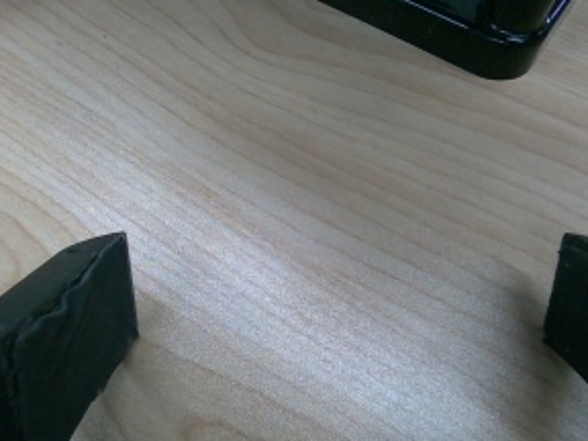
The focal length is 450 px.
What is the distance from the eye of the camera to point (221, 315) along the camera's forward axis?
0.099 m

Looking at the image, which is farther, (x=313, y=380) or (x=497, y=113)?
(x=497, y=113)

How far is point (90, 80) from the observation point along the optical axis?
0.132m

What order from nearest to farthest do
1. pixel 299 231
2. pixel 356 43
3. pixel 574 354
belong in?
pixel 574 354
pixel 299 231
pixel 356 43

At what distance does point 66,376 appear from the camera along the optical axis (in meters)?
0.064

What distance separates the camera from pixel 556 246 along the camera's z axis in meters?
0.104

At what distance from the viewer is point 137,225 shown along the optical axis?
0.359 feet

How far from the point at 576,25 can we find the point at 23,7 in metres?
0.181

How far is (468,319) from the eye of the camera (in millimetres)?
97

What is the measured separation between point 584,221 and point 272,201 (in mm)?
77

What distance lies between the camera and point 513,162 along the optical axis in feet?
0.380

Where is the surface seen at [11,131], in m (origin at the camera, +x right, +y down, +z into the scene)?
(-0.078, -0.025, 0.124)

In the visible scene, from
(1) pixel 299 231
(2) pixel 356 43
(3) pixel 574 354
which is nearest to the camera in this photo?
(3) pixel 574 354

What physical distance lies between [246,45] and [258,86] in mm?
17

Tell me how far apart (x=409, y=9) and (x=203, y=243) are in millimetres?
91

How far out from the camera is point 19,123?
0.125m

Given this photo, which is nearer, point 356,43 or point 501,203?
point 501,203

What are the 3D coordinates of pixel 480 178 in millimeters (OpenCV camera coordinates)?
(48, -11, 113)

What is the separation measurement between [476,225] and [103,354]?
8.6cm

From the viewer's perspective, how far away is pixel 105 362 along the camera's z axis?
76 mm

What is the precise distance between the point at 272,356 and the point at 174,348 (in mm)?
21

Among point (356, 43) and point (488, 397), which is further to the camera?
point (356, 43)

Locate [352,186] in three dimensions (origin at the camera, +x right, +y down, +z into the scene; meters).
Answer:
(0.015, -0.009, 0.113)
